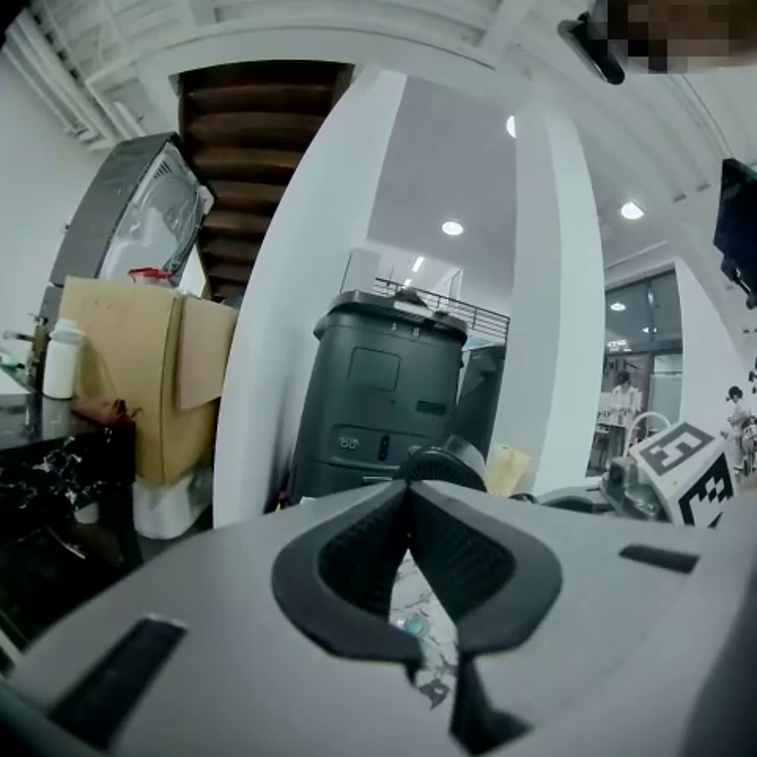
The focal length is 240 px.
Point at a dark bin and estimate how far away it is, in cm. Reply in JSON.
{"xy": [376, 394], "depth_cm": 75.5}
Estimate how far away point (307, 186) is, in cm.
64.0
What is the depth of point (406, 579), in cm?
34.6
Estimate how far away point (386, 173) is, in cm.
392.7
